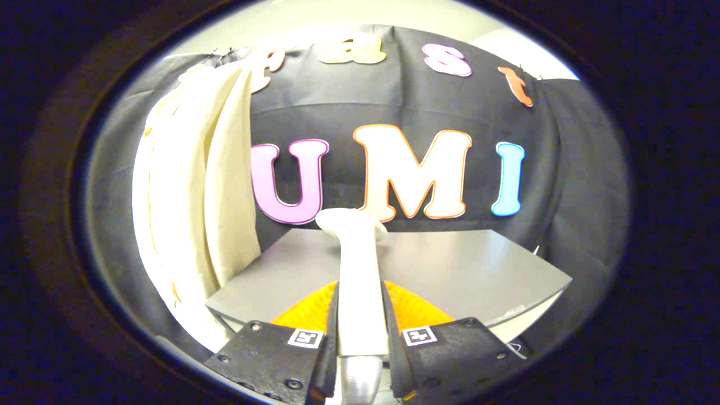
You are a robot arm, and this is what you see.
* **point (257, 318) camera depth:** 13.8 cm
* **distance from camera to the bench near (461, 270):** 24.6 cm
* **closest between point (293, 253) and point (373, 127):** point (293, 253)
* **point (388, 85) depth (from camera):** 42.9 cm
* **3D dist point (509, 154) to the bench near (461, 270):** 53.5 cm
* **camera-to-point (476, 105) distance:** 43.2 cm
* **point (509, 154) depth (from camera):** 46.6 cm
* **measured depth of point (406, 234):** 40.4 cm
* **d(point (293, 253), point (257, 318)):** 17.0 cm
